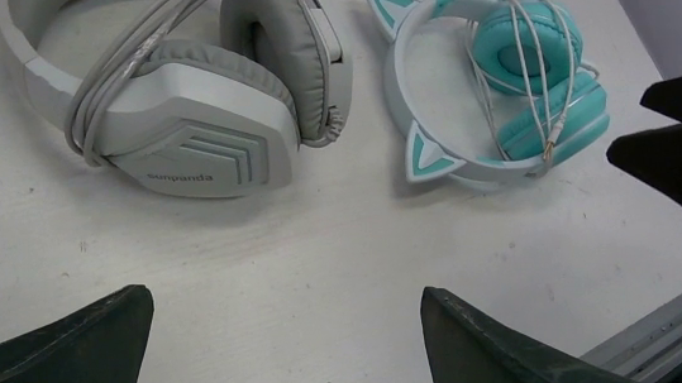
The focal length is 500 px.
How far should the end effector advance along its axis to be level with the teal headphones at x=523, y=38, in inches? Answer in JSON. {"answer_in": 11.9}
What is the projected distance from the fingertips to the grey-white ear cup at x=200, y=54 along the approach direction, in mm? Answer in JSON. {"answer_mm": 153}
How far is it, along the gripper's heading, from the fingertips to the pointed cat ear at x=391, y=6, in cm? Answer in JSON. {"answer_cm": 33.0}
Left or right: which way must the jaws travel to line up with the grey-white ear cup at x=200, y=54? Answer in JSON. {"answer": "left"}
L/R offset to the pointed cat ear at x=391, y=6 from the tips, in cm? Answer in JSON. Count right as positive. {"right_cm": 7.7}
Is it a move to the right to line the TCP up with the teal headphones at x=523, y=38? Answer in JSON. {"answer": true}
